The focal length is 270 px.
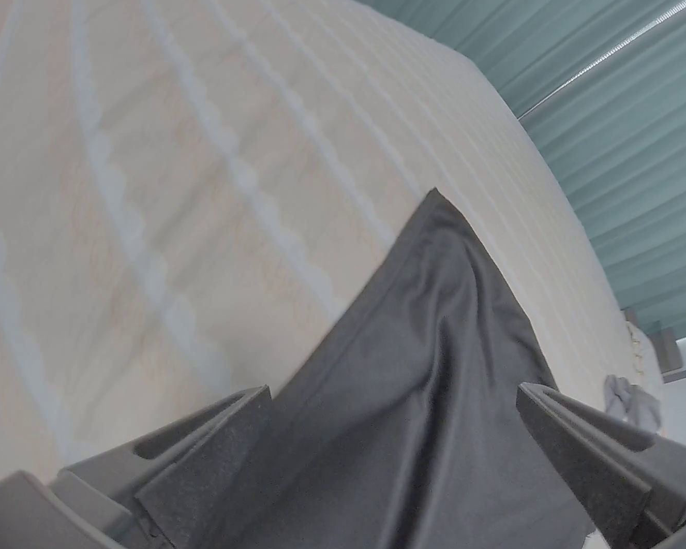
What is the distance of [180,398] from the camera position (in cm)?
11.0

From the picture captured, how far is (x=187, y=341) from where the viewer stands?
121 mm

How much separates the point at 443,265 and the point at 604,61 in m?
1.524

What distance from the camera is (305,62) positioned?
0.787 feet

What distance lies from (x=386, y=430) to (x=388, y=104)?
1.101ft

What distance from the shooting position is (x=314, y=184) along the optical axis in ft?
0.628

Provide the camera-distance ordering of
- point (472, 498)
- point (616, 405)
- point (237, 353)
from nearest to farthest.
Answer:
1. point (237, 353)
2. point (472, 498)
3. point (616, 405)

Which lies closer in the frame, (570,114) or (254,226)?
(254,226)

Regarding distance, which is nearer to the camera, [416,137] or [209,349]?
[209,349]

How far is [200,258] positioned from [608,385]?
29.48 inches

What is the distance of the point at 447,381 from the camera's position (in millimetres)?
176

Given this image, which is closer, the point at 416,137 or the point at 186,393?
the point at 186,393

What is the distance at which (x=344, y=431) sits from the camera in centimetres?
13.2

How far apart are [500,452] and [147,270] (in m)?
0.281

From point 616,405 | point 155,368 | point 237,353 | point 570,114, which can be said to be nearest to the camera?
point 155,368

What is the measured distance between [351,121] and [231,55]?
0.424 feet

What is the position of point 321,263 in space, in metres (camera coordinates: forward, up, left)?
(0.172, 0.007, 0.014)

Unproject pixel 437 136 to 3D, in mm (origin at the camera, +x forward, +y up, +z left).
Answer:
(327, 192, -126)

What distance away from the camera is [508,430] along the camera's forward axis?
19.4 centimetres

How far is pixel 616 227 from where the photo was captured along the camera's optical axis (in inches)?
37.23

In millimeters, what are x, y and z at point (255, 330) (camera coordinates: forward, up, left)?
(139, -29, 46)

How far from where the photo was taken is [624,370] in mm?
565

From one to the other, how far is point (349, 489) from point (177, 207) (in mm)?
176
